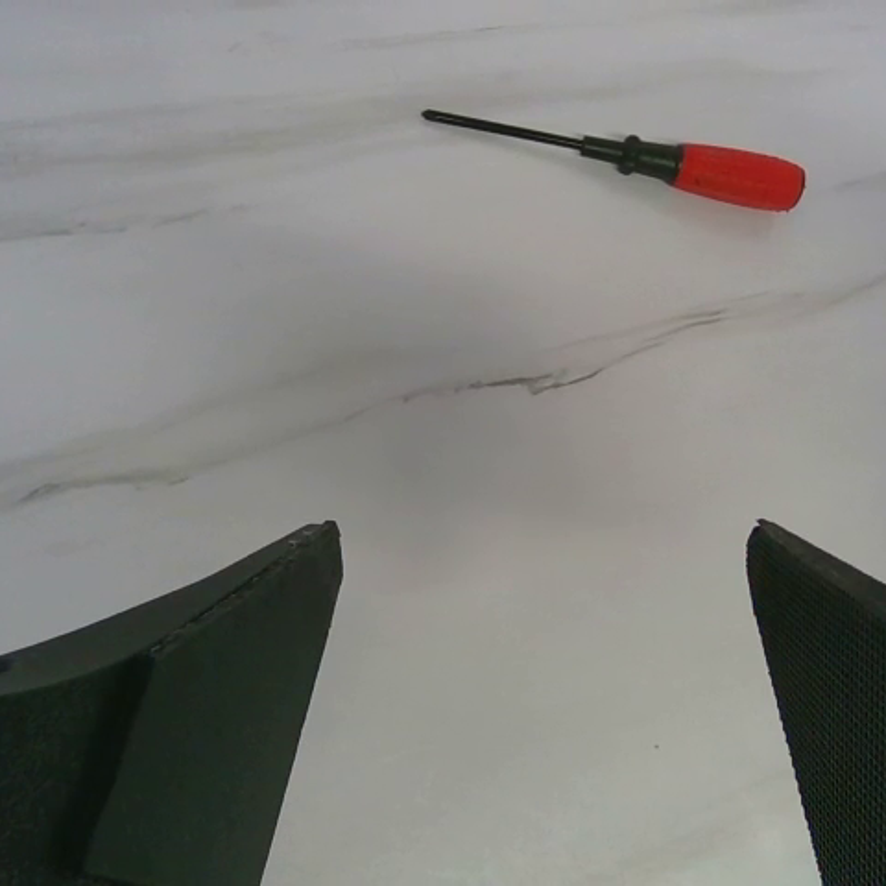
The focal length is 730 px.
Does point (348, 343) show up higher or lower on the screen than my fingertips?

In the frame, point (348, 343) appears higher than the fingertips.

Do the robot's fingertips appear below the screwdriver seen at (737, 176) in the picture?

Yes.

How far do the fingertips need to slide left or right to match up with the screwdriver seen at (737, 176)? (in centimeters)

Measured sideways from the fingers, the position of the screwdriver seen at (737, 176) is 9.0 cm right.

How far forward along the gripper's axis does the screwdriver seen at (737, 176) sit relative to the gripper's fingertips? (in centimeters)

The approach depth from the fingertips to the screwdriver seen at (737, 176) is about 20.5 cm.

